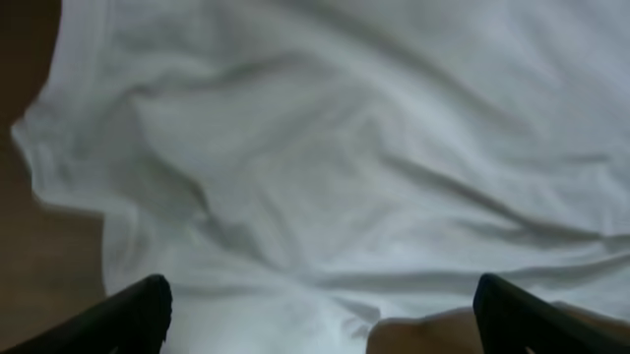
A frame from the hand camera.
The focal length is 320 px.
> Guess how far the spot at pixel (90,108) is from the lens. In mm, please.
179 millimeters
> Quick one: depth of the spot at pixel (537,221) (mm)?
284 millimeters
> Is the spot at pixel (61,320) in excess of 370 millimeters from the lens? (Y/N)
N
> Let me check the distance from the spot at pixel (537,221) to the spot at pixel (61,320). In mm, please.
394 millimeters
